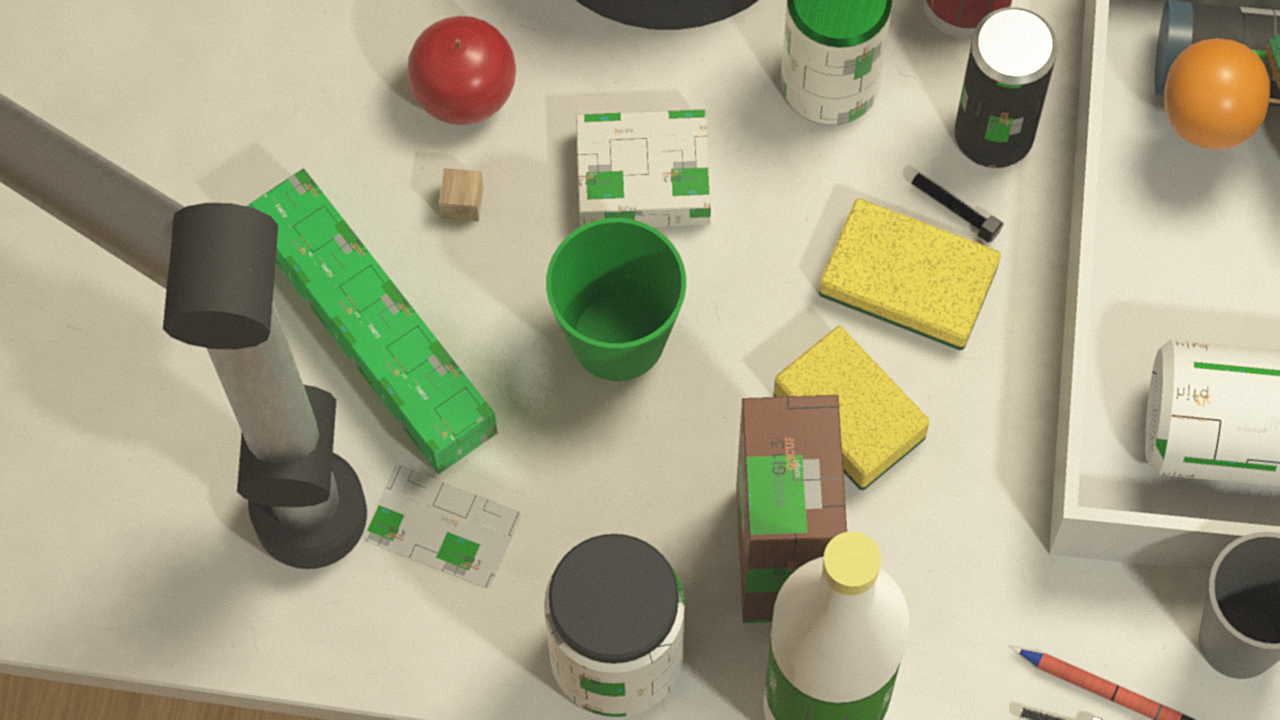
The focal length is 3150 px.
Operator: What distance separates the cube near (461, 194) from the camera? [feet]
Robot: roughly 6.7 ft
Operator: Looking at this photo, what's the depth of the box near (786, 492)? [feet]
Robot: roughly 5.9 ft
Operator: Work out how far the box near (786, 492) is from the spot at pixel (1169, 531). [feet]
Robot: roughly 0.8 ft
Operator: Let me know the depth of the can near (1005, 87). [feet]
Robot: roughly 6.4 ft
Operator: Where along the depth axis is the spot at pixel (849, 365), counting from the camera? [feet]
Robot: roughly 6.5 ft
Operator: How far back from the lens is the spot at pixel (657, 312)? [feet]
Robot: roughly 6.6 ft
